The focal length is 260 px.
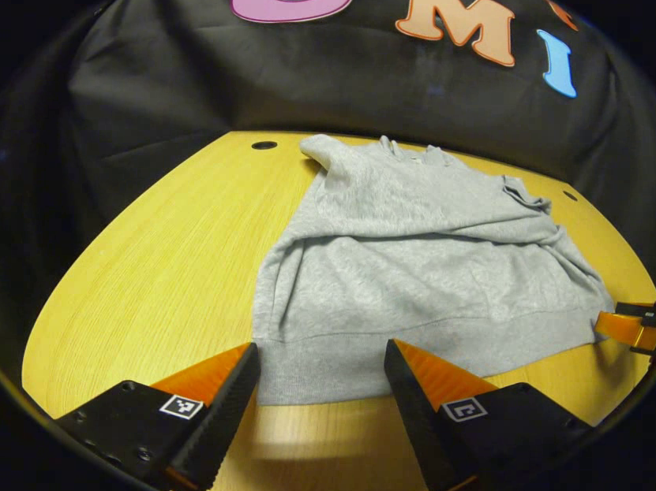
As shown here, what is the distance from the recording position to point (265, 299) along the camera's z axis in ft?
0.569

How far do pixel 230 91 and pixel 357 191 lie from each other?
0.466 metres

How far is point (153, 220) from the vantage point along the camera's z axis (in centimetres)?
25.5

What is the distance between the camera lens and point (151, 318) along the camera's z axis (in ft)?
0.516

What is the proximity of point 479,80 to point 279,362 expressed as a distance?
2.246ft

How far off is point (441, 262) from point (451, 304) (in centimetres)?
6.0

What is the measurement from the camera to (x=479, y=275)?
218mm

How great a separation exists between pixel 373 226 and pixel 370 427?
0.196 m

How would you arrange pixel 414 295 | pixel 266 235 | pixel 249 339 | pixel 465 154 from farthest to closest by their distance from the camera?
1. pixel 465 154
2. pixel 266 235
3. pixel 414 295
4. pixel 249 339

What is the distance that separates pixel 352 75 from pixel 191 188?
0.417 meters

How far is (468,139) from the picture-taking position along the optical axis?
1.625 feet

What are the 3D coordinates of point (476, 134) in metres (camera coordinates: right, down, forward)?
(0.361, -0.305, 0.480)

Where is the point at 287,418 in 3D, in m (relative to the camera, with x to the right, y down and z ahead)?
(-0.024, 0.117, 0.115)

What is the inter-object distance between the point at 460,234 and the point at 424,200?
59 mm

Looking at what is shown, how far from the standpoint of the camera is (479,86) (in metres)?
0.392

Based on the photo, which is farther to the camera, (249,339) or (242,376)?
(249,339)

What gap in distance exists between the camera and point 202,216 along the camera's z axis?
0.265 meters

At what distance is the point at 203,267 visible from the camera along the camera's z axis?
20.6 centimetres

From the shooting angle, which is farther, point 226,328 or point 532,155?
point 532,155

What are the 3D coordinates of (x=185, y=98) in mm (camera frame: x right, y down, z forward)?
(-333, -393, 426)

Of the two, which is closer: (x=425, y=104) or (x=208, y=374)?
(x=208, y=374)

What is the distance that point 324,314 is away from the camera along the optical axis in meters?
0.172

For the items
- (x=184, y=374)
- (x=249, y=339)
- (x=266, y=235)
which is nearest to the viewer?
(x=184, y=374)
